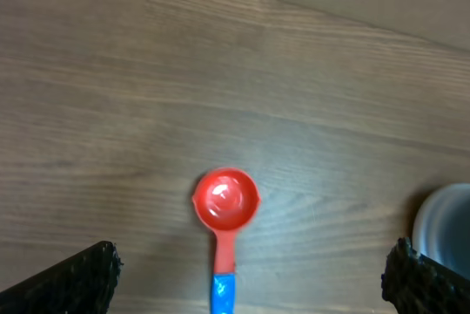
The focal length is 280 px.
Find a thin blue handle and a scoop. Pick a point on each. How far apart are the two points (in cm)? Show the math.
Thin blue handle: pixel (224, 280), depth ≈ 27.9 cm
Scoop: pixel (225, 199), depth ≈ 29.5 cm
Difference across the image ≈ 7.8 cm
Depth difference = 29.5 - 27.9 = 1.6 cm
Straight-line distance = sqrt(difference across the image^2 + depth difference^2) = sqrt(7.8^2 + 1.6^2) = 8.0 cm
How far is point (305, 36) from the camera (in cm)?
37.7
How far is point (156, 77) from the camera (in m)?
0.33
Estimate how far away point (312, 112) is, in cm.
35.6
